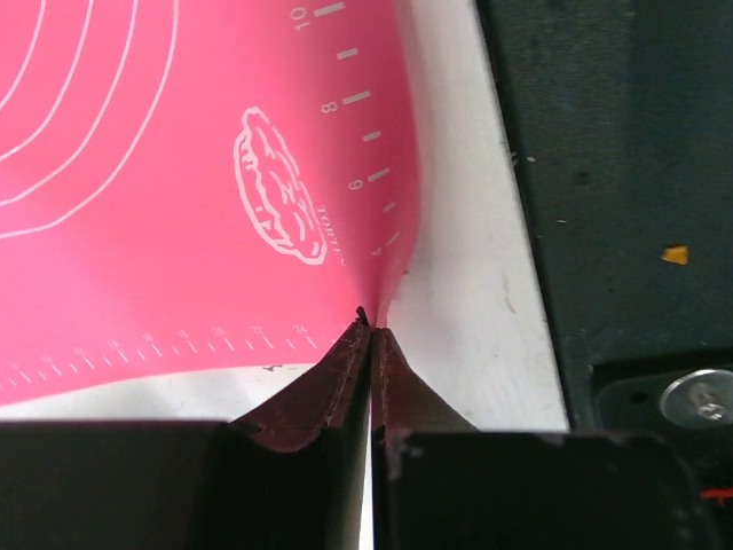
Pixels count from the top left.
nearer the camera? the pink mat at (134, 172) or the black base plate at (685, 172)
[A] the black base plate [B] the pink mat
A
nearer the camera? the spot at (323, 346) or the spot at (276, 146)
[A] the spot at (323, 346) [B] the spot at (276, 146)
B
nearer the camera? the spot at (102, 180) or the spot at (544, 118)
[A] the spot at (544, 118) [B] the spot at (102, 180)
A
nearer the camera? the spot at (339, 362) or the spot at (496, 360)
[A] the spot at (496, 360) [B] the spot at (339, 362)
B
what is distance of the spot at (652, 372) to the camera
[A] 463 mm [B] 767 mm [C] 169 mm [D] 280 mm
C
